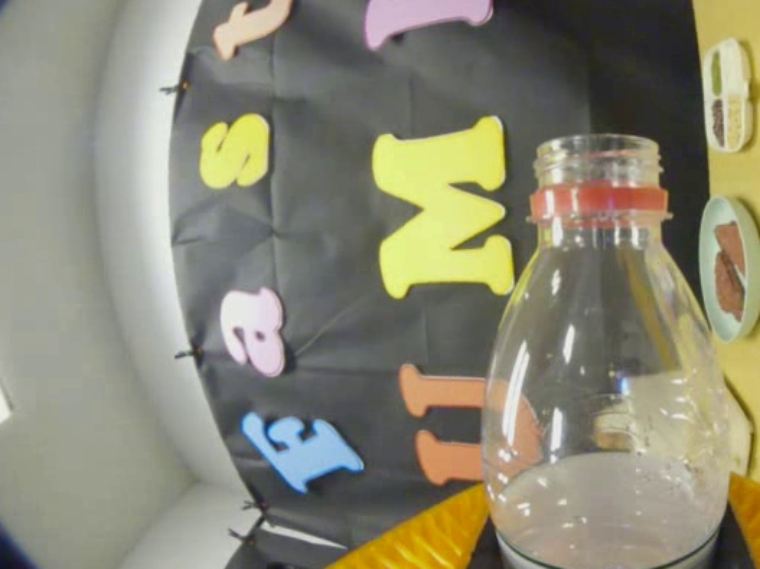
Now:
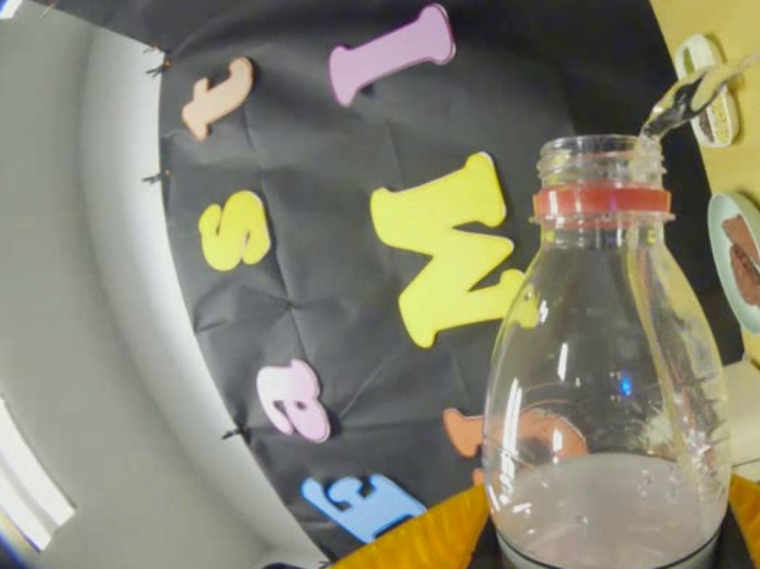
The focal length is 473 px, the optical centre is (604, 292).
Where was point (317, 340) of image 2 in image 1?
[291, 273]
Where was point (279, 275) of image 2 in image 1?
[268, 202]
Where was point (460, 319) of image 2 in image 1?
[438, 275]
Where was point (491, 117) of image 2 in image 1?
[511, 84]
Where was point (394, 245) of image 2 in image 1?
[388, 192]
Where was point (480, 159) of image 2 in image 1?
[491, 122]
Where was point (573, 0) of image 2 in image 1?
out of view
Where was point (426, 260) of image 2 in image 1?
[416, 211]
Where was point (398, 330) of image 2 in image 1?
[373, 276]
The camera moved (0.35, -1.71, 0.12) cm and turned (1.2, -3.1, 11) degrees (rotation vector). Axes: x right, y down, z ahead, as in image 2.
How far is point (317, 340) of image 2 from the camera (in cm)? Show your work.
Same point in image 1: (291, 273)
Lens distortion: too large to triangulate
Depth ≈ 93.2 cm
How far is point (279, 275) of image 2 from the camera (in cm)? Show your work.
Same point in image 1: (268, 202)
Lens distortion: too large to triangulate
Depth ≈ 90.6 cm
